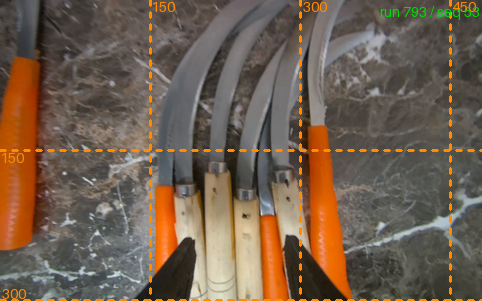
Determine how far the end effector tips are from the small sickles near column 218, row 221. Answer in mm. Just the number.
36

